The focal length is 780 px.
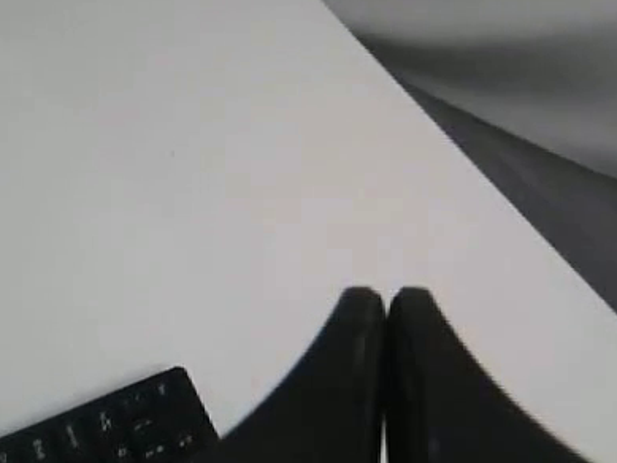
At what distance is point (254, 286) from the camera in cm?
62.5

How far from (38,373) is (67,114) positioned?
0.266 metres

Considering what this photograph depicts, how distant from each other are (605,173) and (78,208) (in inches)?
22.80

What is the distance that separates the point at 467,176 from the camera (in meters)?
0.762

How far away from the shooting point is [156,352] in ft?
1.874

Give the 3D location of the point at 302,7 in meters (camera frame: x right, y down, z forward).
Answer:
(-0.008, -0.269, 0.923)

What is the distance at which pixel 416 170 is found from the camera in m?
0.756

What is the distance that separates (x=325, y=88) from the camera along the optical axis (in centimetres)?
82.1

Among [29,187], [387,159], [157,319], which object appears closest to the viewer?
[157,319]

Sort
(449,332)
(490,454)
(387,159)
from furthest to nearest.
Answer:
(387,159) > (449,332) > (490,454)

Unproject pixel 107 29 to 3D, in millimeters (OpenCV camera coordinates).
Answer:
(-208, -210, 820)

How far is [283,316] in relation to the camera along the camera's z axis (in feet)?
2.000

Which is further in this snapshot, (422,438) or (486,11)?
(486,11)

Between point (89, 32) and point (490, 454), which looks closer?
point (490, 454)

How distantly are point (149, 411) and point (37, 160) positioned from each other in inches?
10.38

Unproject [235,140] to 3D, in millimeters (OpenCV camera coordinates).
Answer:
(-68, -86, 736)

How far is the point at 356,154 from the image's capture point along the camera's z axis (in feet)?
2.474

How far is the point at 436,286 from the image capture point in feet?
2.158

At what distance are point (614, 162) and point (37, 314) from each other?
2.046ft

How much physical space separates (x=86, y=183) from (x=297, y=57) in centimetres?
28.9

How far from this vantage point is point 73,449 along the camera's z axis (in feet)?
1.630

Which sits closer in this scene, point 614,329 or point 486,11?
point 614,329

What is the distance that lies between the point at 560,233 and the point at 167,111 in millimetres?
529
